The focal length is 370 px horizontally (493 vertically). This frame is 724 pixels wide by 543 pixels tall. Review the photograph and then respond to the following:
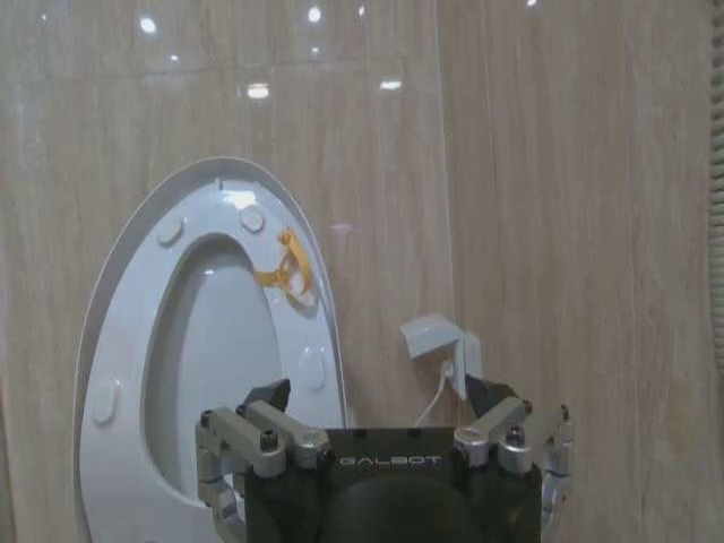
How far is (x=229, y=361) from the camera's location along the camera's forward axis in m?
0.586

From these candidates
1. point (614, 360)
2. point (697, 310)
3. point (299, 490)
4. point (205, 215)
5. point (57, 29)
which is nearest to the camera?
point (299, 490)

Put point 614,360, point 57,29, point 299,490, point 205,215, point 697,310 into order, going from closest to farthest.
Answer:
point 299,490 → point 697,310 → point 614,360 → point 205,215 → point 57,29

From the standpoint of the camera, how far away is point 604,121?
392mm

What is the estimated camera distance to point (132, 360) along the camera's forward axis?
528 millimetres

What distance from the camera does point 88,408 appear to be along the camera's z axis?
511mm

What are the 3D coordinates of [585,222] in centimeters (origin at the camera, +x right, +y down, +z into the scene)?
(25.3, -4.6, 42.9)

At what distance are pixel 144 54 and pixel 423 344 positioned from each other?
77.9 centimetres

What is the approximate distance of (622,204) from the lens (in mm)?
373

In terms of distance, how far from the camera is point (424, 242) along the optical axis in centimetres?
89.3

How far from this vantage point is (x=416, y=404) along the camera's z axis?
888mm

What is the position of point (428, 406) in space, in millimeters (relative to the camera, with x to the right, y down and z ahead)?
(144, 237, 889)

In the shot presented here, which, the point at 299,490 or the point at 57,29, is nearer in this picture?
the point at 299,490

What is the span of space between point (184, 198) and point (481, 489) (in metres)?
0.616

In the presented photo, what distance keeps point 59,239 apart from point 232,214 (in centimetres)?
51.5

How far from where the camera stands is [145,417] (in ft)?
1.711

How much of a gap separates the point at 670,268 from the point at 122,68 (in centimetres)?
100.6

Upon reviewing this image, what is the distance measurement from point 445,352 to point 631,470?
48.5cm

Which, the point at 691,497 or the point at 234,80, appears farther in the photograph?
the point at 234,80

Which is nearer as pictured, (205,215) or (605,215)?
(605,215)

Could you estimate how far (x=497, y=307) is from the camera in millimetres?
668

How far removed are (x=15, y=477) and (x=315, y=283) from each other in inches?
31.17

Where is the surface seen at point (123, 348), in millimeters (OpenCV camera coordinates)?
(-356, 80, 531)
